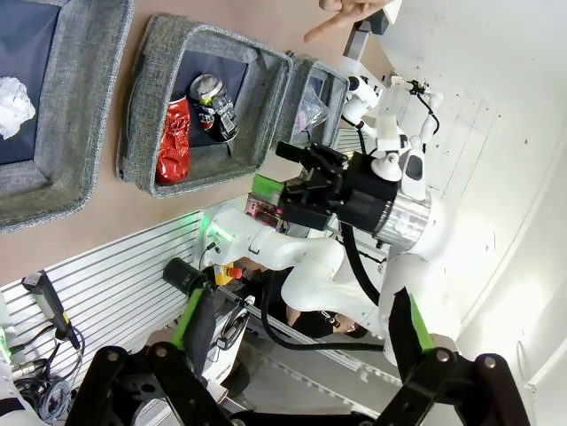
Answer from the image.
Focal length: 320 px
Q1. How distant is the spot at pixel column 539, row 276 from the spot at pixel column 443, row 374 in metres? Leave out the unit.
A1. 2.96

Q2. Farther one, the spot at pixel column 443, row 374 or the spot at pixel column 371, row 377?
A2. spot at pixel column 371, row 377

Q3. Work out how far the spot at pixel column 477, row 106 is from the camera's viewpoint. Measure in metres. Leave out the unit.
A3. 2.73

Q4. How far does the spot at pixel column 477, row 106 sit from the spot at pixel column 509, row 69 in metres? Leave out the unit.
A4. 0.57

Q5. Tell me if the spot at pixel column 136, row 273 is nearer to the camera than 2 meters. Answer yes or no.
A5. Yes

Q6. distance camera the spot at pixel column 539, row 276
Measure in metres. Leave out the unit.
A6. 2.13

